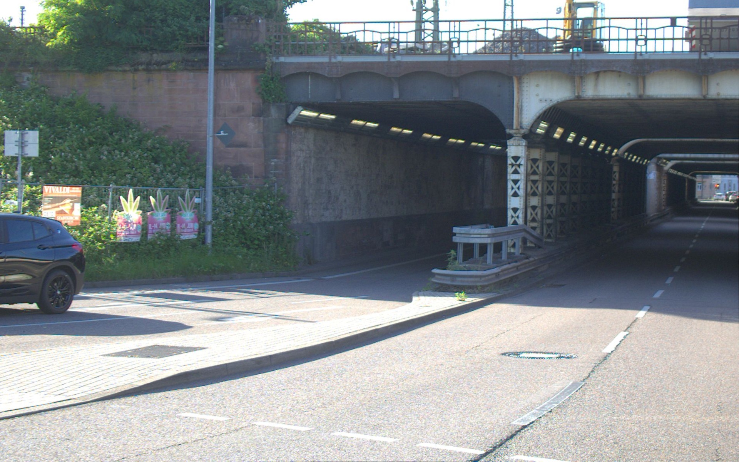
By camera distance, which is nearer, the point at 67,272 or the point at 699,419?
the point at 699,419

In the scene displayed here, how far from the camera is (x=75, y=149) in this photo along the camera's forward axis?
109 feet

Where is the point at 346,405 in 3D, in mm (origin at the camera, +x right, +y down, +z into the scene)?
(-164, 1443, 10677)

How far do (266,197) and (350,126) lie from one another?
5.47 meters

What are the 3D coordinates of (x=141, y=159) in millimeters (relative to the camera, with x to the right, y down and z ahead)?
(-5786, -1702, 33856)

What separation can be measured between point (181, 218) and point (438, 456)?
74.5ft

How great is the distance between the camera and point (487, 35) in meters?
33.6

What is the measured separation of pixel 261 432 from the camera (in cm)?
925

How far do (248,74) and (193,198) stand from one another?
396 centimetres

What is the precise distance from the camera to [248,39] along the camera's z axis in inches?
1387

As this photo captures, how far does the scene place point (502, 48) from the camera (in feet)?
118

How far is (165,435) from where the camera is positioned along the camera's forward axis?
9.06 m

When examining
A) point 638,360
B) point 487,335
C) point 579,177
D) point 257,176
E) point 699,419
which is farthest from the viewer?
point 579,177

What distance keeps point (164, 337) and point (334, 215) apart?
72.4ft

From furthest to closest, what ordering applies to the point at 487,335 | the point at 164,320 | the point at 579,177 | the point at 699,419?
the point at 579,177, the point at 164,320, the point at 487,335, the point at 699,419

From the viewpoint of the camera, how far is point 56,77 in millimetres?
36769

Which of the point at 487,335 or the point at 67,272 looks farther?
the point at 67,272

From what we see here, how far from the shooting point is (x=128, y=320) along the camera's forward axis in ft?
62.8

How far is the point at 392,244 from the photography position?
146ft

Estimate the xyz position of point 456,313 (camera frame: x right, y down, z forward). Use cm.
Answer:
(144, 140, 2135)

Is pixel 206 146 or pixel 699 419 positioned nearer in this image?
pixel 699 419

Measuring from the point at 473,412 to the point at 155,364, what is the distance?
3365 millimetres

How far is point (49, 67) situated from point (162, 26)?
11.3 feet
